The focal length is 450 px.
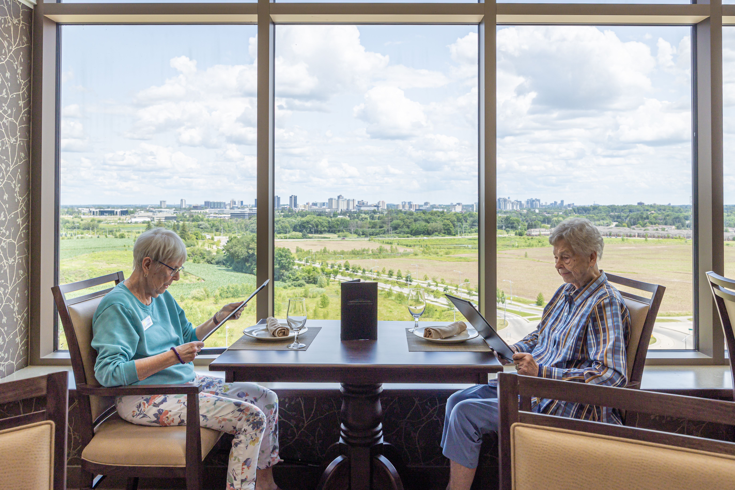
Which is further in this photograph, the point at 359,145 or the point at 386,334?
the point at 359,145

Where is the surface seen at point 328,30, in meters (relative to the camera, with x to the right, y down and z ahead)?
(-0.24, -1.34, 2.81)

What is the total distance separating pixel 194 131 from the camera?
9.23ft

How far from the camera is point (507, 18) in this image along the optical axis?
268cm

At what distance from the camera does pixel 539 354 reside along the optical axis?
77.7 inches

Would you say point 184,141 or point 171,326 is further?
point 184,141

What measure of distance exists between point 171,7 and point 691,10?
3.07 meters

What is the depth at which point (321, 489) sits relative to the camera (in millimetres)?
1981

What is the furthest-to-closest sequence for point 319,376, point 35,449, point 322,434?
point 322,434 → point 319,376 → point 35,449

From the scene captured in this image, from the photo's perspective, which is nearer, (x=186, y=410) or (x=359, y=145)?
(x=186, y=410)

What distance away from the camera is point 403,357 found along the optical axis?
174cm

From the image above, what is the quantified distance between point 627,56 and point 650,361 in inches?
74.1

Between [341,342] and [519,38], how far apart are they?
217 centimetres

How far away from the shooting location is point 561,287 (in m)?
2.09

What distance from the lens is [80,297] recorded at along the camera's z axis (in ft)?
5.97

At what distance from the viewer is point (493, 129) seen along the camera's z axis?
106 inches

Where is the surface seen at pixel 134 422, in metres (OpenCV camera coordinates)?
(-0.92, 0.70, 1.77)

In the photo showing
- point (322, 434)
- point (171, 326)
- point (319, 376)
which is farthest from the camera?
point (322, 434)

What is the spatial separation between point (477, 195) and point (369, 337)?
1268mm

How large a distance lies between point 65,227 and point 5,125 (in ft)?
2.15

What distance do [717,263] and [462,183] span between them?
1562 mm

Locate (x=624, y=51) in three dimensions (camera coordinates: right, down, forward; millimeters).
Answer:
(1605, -1208, 2799)

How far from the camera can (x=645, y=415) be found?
223cm
